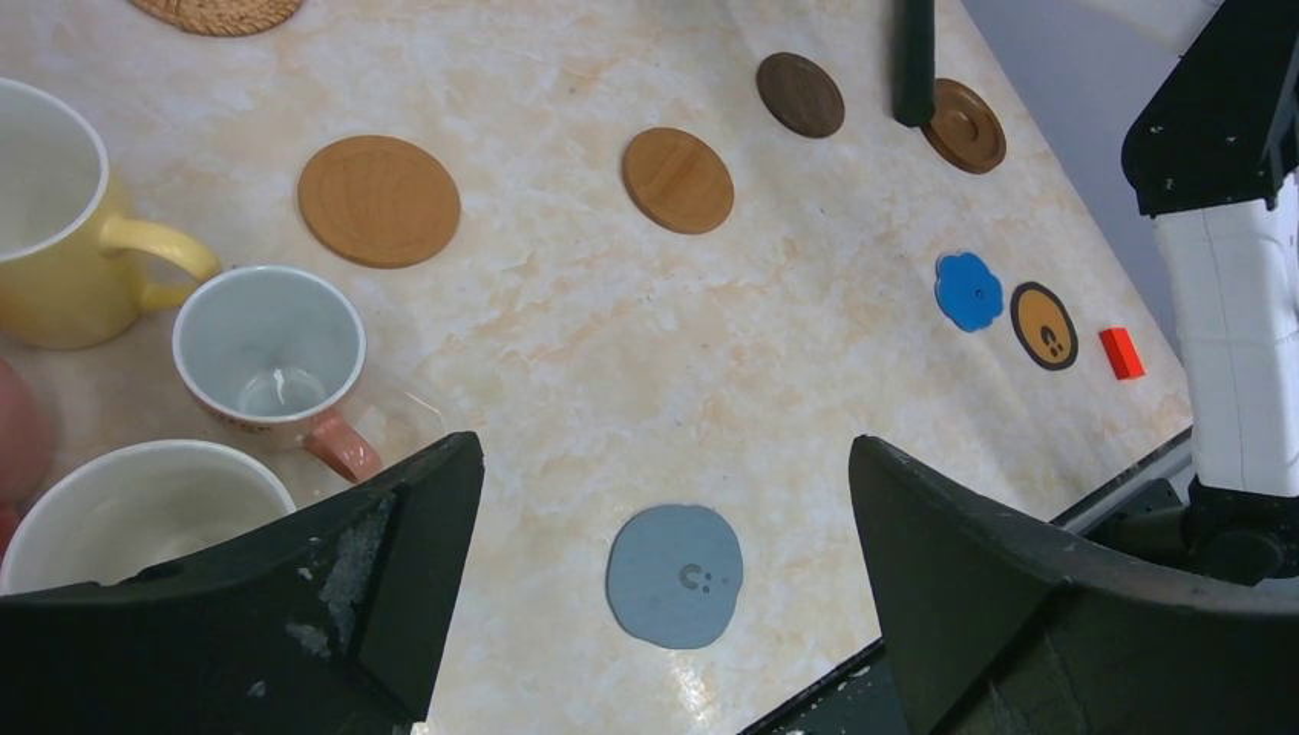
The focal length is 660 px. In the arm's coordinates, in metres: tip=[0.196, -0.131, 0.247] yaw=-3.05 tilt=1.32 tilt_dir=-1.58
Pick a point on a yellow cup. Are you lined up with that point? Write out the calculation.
Yellow cup: at (78, 291)
Where the gripper would land if lowered vertically: (490, 575)
Offset right in the picture ~ -0.185 m
Offset up in the picture ~ 0.090 m
Picture right, in the arm's axes = (cos(yaw), sin(yaw)) = (cos(-3.05), sin(-3.05)) = (-0.996, -0.091)
Picture up, in the arm's axes = (-sin(yaw), cos(yaw)) = (0.091, -0.996)
Move = offset right * picture right + offset up * picture up = -0.185 * (-0.996, -0.091) + 0.090 * (0.091, -0.996) = (0.192, -0.073) m
New position = tip + move = (0.196, -0.131) + (0.192, -0.073) = (0.388, -0.204) m
Length of the move = sqrt(0.192**2 + (-0.073)**2) = 0.205 m
Lined up (within 0.02 m)? 0.205 >= 0.02, so no
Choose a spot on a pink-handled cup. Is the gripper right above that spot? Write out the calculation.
Pink-handled cup: at (268, 336)
Where the gripper would land if lowered vertically: (490, 575)
Offset right in the picture ~ -0.122 m
Offset up in the picture ~ 0.098 m
Picture right, in the arm's axes = (cos(yaw), sin(yaw)) = (cos(-3.05), sin(-3.05)) = (-0.996, -0.091)
Picture up, in the arm's axes = (-sin(yaw), cos(yaw)) = (0.091, -0.996)
Move = offset right * picture right + offset up * picture up = -0.122 * (-0.996, -0.091) + 0.098 * (0.091, -0.996) = (0.130, -0.087) m
New position = tip + move = (0.196, -0.131) + (0.130, -0.087) = (0.326, -0.218) m
Length of the move = sqrt(0.130**2 + (-0.087)**2) = 0.156 m
Lined up (within 0.02 m)? 0.156 >= 0.02, so no
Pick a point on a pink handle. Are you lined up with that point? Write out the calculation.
Pink handle: at (340, 447)
Where the gripper would land if lowered vertically: (490, 575)
Offset right in the picture ~ -0.078 m
Offset up in the picture ~ 0.039 m
Picture right, in the arm's axes = (cos(yaw), sin(yaw)) = (cos(-3.05), sin(-3.05)) = (-0.996, -0.091)
Picture up, in the arm's axes = (-sin(yaw), cos(yaw)) = (0.091, -0.996)
Move = offset right * picture right + offset up * picture up = -0.078 * (-0.996, -0.091) + 0.039 * (0.091, -0.996) = (0.081, -0.032) m
New position = tip + move = (0.196, -0.131) + (0.081, -0.032) = (0.277, -0.163) m
Length of the move = sqrt(0.081**2 + (-0.032)**2) = 0.087 m
Lined up (within 0.02 m)? 0.087 >= 0.02, so no
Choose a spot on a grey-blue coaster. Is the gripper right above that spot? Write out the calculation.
Grey-blue coaster: at (674, 581)
Where the gripper would land if lowered vertically: (490, 575)
Offset right in the picture ~ 0.107 m
Offset up in the picture ~ 0.002 m
Picture right, in the arm's axes = (cos(yaw), sin(yaw)) = (cos(-3.05), sin(-3.05)) = (-0.996, -0.091)
Picture up, in the arm's axes = (-sin(yaw), cos(yaw)) = (0.091, -0.996)
Move = offset right * picture right + offset up * picture up = 0.107 * (-0.996, -0.091) + 0.002 * (0.091, -0.996) = (-0.106, -0.012) m
New position = tip + move = (0.196, -0.131) + (-0.106, -0.012) = (0.090, -0.143) m
Length of the move = sqrt((-0.106)**2 + (-0.012)**2) = 0.107 m
Lined up (within 0.02 m)? 0.107 >= 0.02, so no
